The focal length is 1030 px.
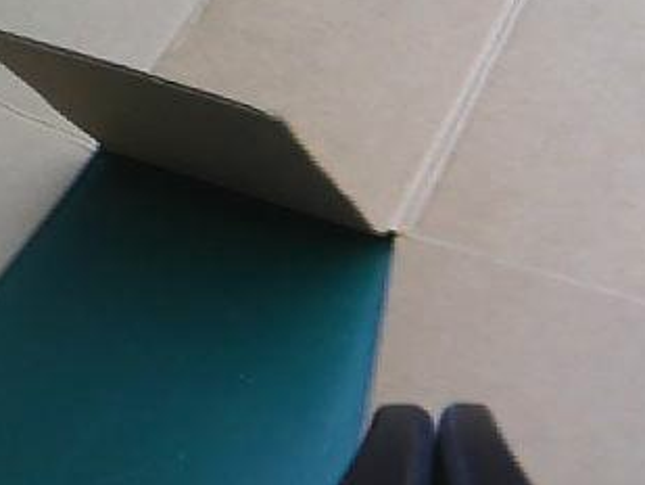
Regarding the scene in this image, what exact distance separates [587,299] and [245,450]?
10.4cm

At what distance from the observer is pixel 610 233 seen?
30.3cm

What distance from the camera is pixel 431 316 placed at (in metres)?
0.295

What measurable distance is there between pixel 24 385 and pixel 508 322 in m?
0.136

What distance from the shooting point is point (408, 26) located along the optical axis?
1.195 ft

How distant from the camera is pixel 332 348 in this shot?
293 millimetres

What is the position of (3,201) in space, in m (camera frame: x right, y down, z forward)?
(-0.100, -0.013, 0.337)

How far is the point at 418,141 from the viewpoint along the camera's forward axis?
1.092 ft

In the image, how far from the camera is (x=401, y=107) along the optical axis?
0.342 meters

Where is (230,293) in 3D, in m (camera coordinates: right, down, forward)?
(-0.027, 0.015, 0.308)

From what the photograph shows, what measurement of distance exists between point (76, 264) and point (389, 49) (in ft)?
0.419

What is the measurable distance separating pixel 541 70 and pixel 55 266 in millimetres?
169

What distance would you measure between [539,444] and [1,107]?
214mm

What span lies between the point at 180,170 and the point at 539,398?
13.3 cm

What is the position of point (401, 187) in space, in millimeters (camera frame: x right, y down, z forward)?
(25, -17, 323)

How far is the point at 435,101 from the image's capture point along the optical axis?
0.342 meters

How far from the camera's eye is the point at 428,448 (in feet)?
0.344

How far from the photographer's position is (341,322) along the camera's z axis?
0.298 m
